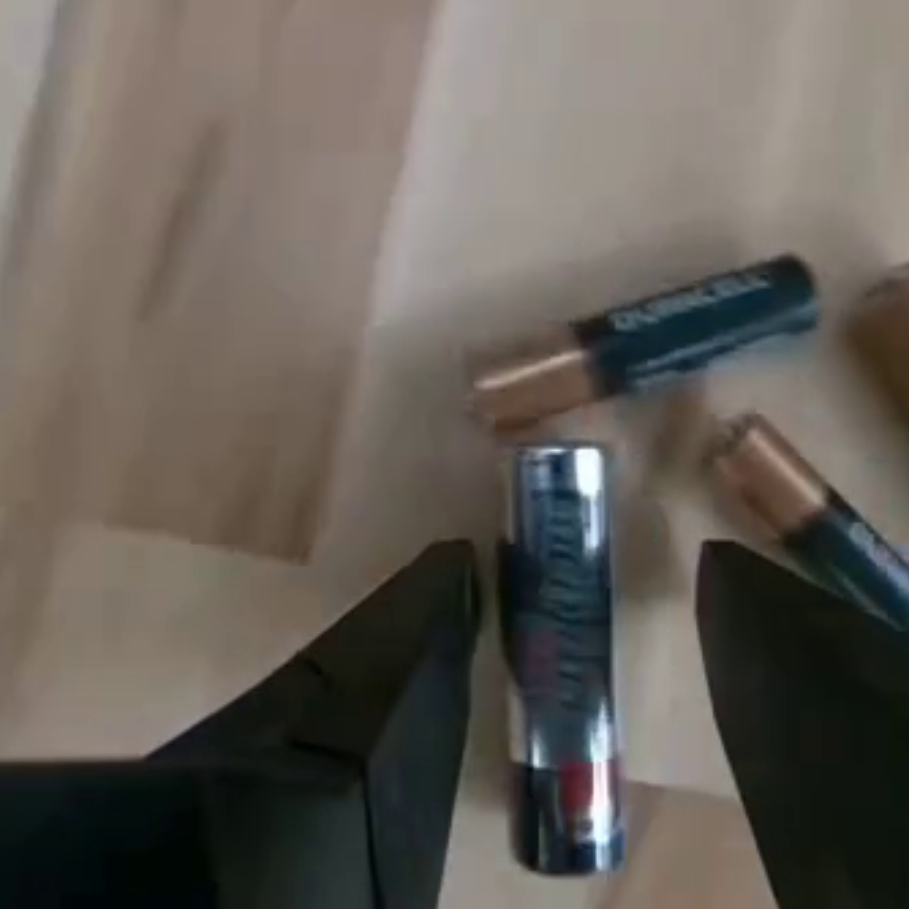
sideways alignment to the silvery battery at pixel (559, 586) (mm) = 5 to the left
